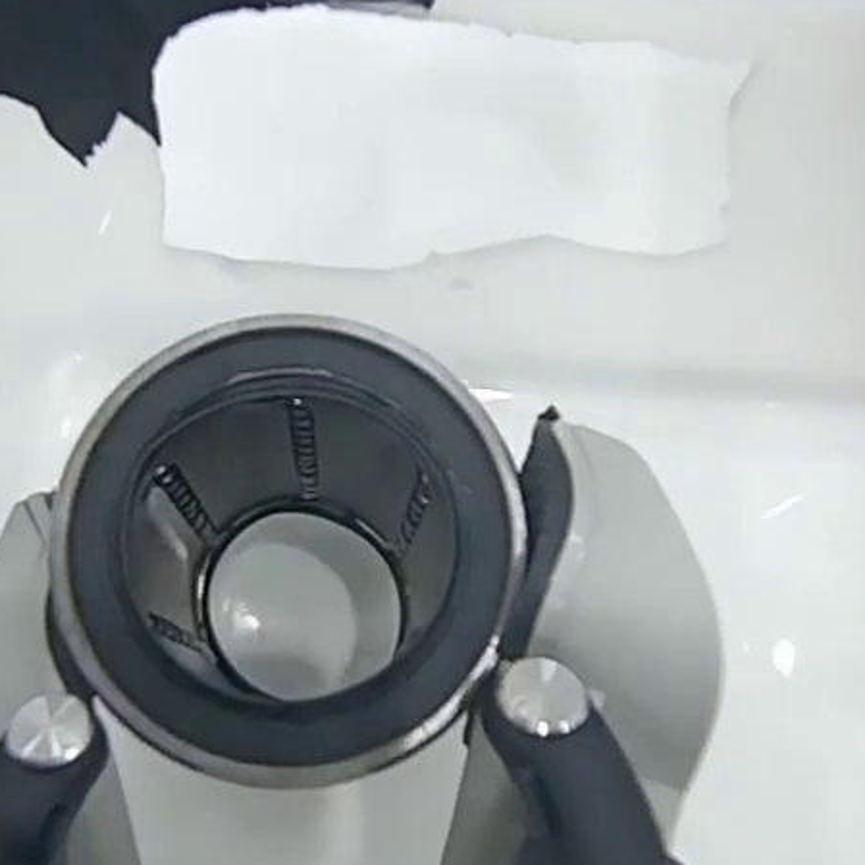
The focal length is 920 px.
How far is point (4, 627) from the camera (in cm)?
10.3
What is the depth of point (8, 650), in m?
0.10
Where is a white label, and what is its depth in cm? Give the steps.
Pixel: (459, 139)
Endpoints: (161, 129), (731, 162)
Apparent size = sqrt((731 - 161)^2 + (162 - 129)^2) = 571 px
True size: about 7.1 cm
Depth = focal length * true size / apparent size = 920 * 7.1 / 571 = 11.4 cm
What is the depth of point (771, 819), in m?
0.16
